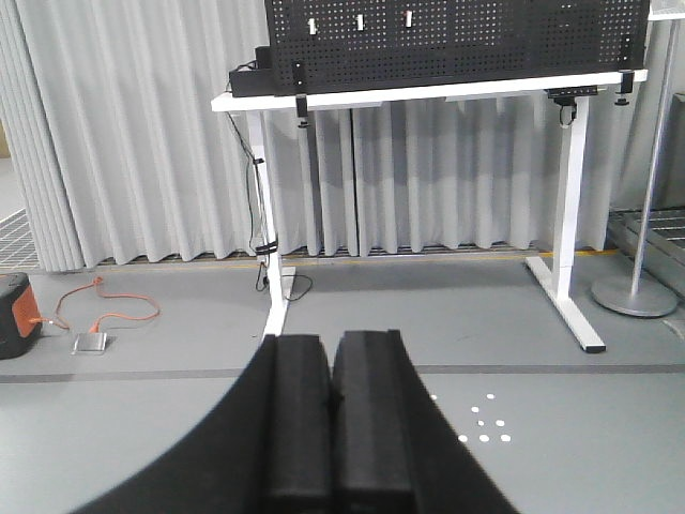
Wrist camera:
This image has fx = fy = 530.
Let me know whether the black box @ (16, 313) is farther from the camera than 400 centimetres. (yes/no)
No
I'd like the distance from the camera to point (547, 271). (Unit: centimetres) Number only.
213.6
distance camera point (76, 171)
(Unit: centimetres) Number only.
234.6
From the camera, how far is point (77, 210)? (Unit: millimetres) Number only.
2381
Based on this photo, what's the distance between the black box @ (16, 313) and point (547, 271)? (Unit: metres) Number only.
1.977
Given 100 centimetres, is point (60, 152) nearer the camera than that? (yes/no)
No
